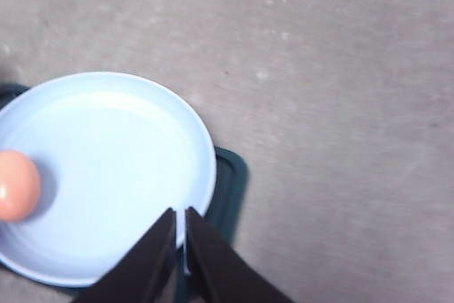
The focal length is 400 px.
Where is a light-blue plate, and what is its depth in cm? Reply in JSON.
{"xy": [119, 169], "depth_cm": 35.4}
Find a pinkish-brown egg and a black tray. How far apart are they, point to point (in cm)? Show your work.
Pinkish-brown egg: at (9, 185), depth ≈ 29.5 cm
Black tray: at (229, 178), depth ≈ 36.1 cm
Offset in the image plane ≈ 17.0 cm
Depth offset = 36.1 − 29.5 = 6.6 cm
Total distance = √(offset in the image plane² + depth offset²) = √(17.0² + 6.6²) = 18.2 cm
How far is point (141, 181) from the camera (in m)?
0.348
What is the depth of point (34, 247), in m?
0.305
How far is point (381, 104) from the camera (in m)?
0.443
